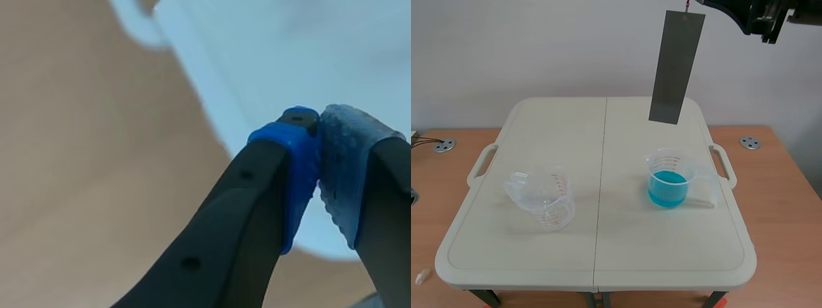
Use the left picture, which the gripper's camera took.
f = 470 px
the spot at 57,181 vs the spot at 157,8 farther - The spot at 57,181
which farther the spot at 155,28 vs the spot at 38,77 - The spot at 38,77
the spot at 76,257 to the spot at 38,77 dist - 241 mm
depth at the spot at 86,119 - 602 mm
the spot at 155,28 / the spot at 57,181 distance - 321 mm
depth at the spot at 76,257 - 570 mm
